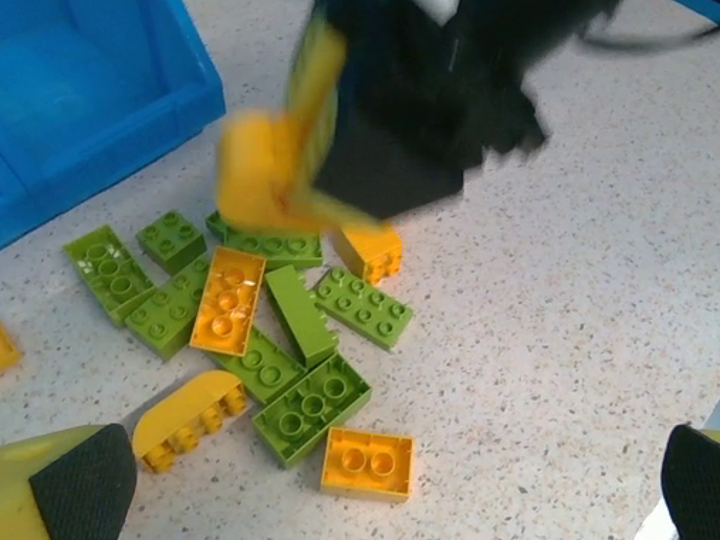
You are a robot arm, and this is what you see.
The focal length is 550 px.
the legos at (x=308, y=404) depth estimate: 13 inches
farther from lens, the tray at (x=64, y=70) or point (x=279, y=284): The tray at (x=64, y=70)
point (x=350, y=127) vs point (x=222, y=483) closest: Point (x=350, y=127)
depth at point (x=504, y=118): 7 inches
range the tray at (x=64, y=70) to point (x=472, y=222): 15 inches
